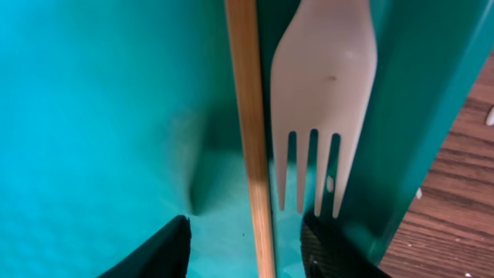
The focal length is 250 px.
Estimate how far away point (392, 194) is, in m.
0.068
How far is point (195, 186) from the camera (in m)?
0.097
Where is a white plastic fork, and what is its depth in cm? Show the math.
Pixel: (324, 86)
Edge pixels: (270, 99), (366, 111)
Apparent size = √((366 - 270)² + (111 - 99)²) = 97 px
True size ≈ 2.5 cm
Depth = focal length × true size / apparent size = 250 × 2.5 / 97 = 6.4 cm
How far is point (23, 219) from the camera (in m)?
0.128
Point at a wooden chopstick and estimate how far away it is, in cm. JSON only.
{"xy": [247, 116], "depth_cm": 7.5}
